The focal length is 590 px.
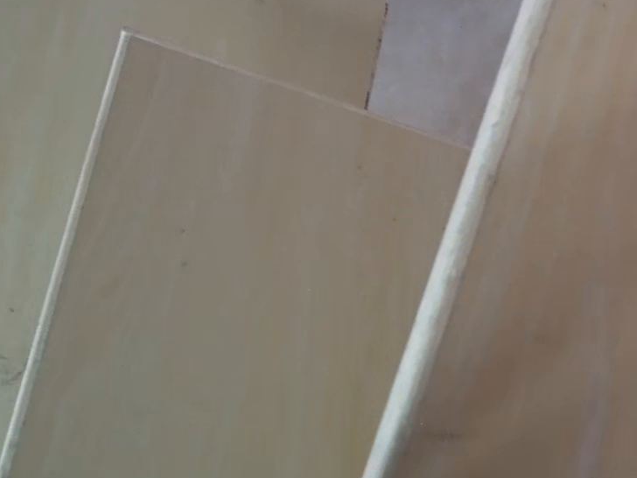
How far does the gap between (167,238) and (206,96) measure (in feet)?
0.22

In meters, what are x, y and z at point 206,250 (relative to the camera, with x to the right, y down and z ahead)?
(-0.042, 0.005, 0.280)

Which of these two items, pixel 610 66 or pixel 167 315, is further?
pixel 167 315

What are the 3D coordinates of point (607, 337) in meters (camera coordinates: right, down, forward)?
(0.062, 0.020, 0.116)

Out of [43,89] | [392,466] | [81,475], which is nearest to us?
[392,466]

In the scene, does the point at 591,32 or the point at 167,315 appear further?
the point at 167,315

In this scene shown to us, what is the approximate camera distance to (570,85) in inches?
4.44

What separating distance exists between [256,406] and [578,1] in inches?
8.16

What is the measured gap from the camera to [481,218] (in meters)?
0.11

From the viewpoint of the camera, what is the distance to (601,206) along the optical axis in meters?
0.12

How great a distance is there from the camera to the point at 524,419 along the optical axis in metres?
0.11

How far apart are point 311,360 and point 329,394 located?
0.66 inches

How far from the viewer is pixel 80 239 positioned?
0.873 ft

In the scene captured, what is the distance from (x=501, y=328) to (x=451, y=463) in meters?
0.03

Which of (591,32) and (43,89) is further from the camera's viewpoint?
(43,89)

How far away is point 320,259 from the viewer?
0.974 feet

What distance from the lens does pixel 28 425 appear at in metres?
0.24

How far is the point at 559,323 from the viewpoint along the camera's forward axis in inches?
4.47

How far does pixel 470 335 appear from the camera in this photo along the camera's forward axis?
0.11 meters

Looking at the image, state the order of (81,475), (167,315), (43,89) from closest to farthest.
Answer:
(81,475)
(167,315)
(43,89)

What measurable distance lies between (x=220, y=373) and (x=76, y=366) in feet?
0.16

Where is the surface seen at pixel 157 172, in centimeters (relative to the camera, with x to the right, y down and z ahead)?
(-6.0, -2.6, 28.4)

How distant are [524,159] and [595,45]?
0.098ft
